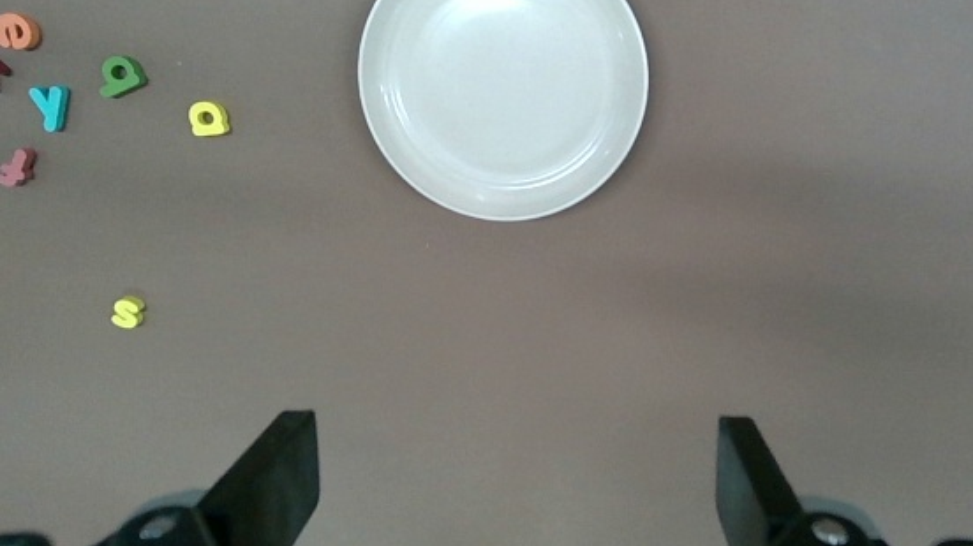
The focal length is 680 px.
How far do I shift left or right to line up with the beige plate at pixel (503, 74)?
Options: right: 1.3 in | left: 1.3 in
left: 1.3 in
Would the hand remain short of the beige plate following a 6 in forward move along its axis?
Options: No | Yes
Yes
